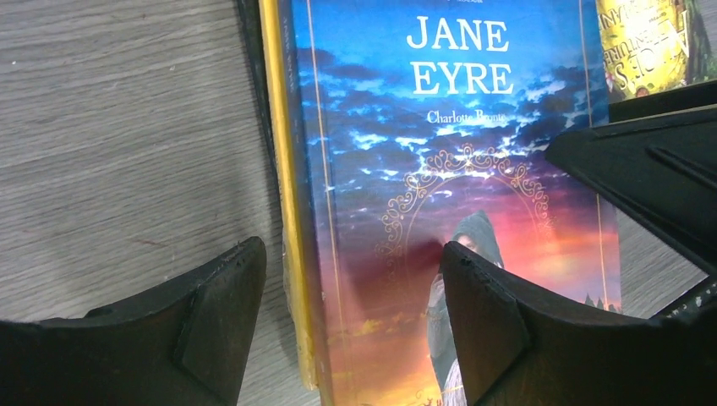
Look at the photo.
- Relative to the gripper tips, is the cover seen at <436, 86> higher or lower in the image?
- higher
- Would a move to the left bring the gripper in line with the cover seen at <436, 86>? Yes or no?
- no
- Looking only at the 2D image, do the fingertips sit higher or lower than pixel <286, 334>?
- higher
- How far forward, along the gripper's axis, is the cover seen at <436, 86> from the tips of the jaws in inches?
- 2.1 inches
